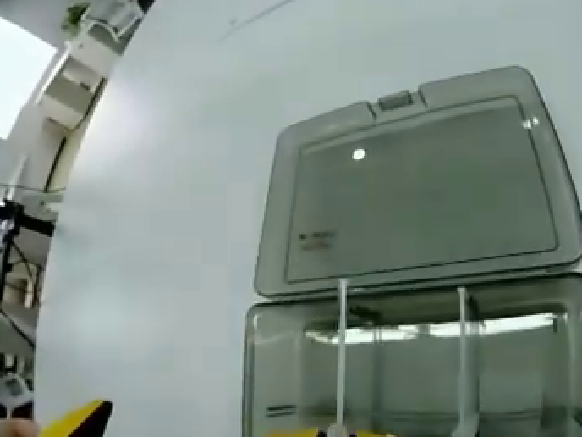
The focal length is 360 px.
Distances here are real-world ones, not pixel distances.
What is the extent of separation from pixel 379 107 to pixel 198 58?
0.363m

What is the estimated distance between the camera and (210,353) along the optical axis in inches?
9.89

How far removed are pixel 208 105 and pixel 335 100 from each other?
0.175 metres

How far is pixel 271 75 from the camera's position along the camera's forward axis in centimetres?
33.6

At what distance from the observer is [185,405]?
25.0 cm

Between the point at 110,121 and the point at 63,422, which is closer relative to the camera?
the point at 63,422

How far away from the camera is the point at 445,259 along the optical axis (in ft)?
0.473

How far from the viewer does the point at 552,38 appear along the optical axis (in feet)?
0.590

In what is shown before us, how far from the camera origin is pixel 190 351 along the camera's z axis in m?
0.265

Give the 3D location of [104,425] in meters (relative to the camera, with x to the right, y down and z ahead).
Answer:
(-0.100, 0.100, 0.142)

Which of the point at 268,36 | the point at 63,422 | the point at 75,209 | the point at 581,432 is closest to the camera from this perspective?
the point at 581,432

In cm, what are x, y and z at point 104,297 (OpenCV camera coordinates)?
(-23.1, 8.7, 38.8)

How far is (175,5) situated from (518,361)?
3.068ft

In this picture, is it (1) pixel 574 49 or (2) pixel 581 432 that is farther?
(1) pixel 574 49

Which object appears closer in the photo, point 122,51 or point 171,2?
point 171,2

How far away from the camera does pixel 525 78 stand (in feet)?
0.499

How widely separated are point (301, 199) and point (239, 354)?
0.378 feet

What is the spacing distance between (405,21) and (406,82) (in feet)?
0.254

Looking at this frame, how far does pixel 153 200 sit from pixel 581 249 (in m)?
0.386

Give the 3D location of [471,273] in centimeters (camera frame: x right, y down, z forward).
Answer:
(7.3, 2.1, 13.2)

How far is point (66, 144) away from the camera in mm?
4151

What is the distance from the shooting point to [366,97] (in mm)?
252

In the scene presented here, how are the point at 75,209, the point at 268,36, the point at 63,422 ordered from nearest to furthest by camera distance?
1. the point at 63,422
2. the point at 268,36
3. the point at 75,209
